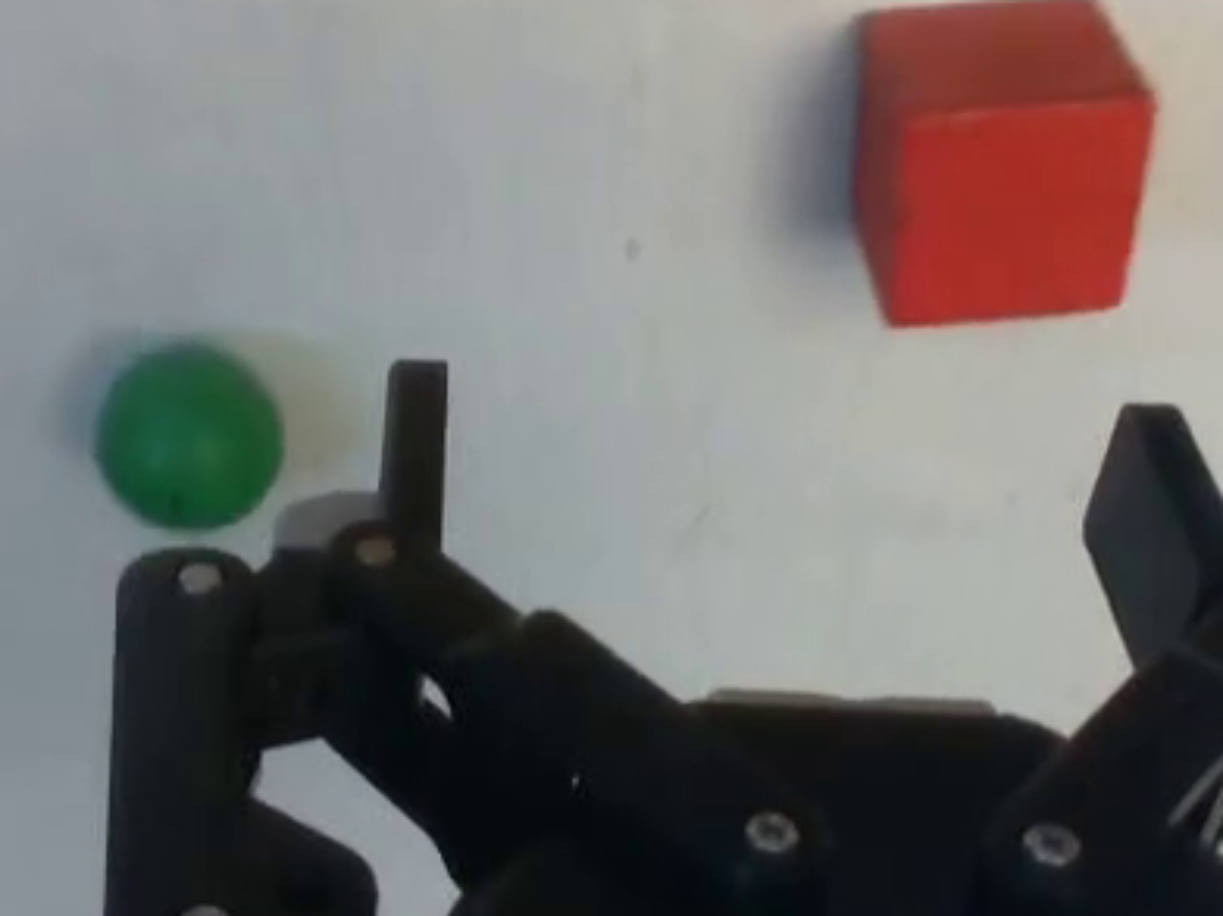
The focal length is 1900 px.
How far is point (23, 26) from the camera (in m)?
0.400
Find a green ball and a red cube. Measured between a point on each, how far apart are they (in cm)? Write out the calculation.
Green ball: at (189, 432), depth ≈ 42.7 cm
Red cube: at (1002, 107), depth ≈ 37.0 cm
Difference across the image ≈ 17.7 cm
Depth difference = 42.7 − 37.0 = 5.7 cm
Straight-line distance = √(difference across the image² + depth difference²) = √(17.7² + 5.7²) = 18.6 cm
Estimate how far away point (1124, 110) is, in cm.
36.8
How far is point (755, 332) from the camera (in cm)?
45.5
